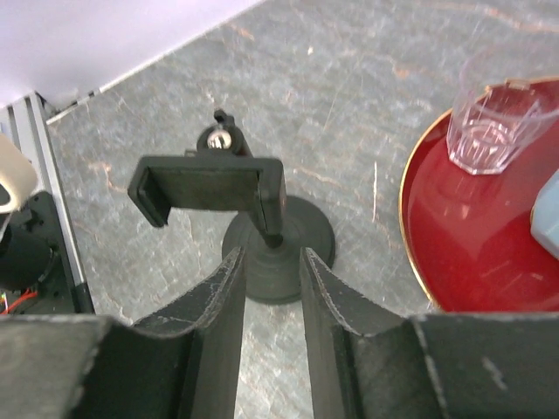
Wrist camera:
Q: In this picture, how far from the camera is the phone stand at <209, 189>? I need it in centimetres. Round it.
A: ~17 cm.
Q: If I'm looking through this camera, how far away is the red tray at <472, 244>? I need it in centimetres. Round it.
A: ~30 cm.
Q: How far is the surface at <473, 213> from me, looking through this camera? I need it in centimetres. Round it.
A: ~32 cm.
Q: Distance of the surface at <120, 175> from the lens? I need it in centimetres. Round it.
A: ~43 cm.
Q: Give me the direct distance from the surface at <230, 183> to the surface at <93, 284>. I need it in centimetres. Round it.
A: ~28 cm.
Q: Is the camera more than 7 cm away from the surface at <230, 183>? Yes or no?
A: Yes.
